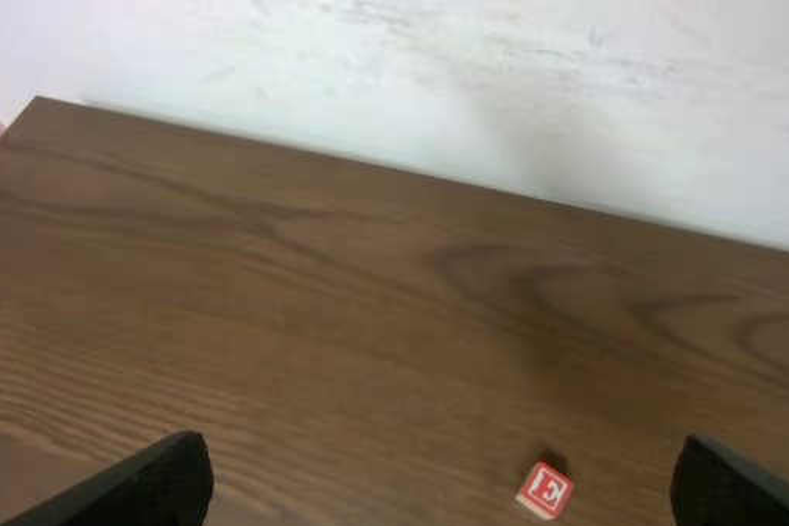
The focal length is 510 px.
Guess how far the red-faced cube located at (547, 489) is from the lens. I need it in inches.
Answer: 14.8 in.
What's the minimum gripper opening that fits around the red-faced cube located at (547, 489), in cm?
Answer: 3.2 cm.
